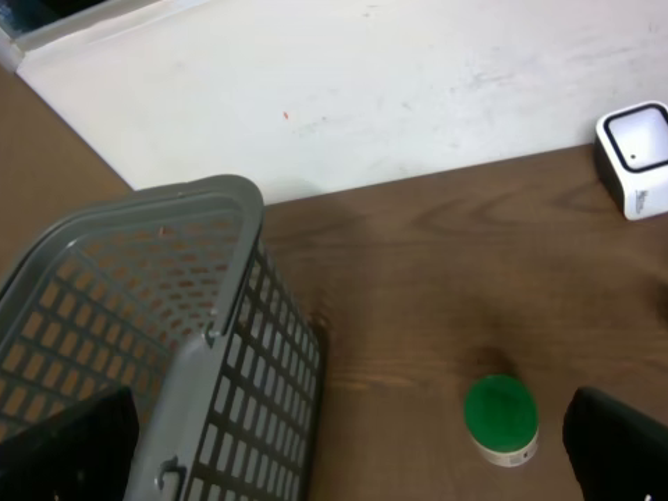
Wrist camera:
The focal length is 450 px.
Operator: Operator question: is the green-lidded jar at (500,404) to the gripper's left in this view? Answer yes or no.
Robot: no
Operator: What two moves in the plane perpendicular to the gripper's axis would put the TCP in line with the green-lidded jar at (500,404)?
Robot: Move 5.6 inches right and 9.4 inches down.
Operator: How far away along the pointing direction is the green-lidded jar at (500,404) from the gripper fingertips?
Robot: 9.5 inches in the pointing direction.
